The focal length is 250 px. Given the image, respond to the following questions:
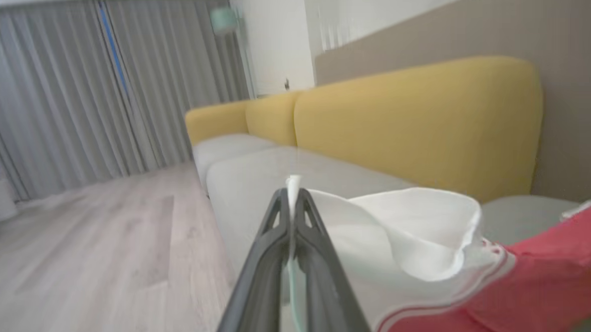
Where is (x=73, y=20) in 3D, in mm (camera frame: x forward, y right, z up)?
(2545, -2418, 1597)

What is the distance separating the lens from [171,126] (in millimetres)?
3134

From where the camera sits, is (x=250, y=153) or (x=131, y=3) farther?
(x=131, y=3)

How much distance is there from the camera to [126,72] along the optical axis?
9.304 ft

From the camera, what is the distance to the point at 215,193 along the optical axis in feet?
3.342

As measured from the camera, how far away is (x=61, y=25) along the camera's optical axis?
250.6 centimetres

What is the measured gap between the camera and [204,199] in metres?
1.824

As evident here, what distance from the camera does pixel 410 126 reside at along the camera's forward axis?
77.5 centimetres

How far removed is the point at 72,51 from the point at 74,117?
0.728m

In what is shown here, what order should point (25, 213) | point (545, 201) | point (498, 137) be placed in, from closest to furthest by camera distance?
point (545, 201)
point (498, 137)
point (25, 213)

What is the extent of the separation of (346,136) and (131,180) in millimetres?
2686

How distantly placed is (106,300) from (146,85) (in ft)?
9.044

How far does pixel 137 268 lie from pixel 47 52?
2.941m

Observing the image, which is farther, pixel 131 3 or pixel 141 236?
pixel 131 3

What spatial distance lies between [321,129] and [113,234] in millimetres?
1427

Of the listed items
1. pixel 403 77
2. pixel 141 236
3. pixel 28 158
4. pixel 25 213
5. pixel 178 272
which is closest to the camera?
pixel 403 77

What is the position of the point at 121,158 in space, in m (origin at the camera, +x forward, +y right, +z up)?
(2.953, -2.158, 0.095)

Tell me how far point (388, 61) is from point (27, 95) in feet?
11.756

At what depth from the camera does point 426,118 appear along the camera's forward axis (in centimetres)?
72.0

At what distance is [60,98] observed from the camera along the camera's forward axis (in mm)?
2606

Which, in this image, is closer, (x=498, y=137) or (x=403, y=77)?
(x=498, y=137)

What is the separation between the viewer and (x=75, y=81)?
8.671ft

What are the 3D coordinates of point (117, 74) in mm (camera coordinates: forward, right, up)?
(2802, -2088, 1071)
